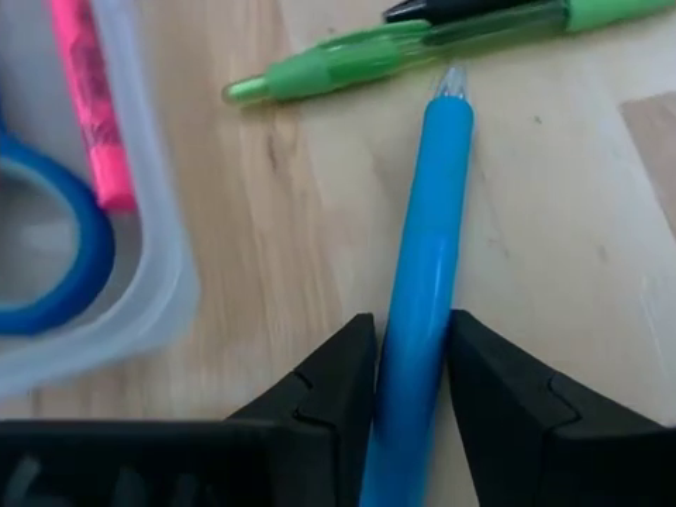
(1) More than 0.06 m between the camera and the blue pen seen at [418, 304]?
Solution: Yes
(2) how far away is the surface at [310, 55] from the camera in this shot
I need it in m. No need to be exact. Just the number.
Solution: 0.12
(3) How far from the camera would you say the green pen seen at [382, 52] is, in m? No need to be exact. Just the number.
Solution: 0.11
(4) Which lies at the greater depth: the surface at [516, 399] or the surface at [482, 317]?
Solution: surface at [482, 317]
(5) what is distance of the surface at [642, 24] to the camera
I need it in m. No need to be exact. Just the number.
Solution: 0.11
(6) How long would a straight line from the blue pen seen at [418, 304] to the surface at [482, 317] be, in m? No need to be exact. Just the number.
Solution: 0.02
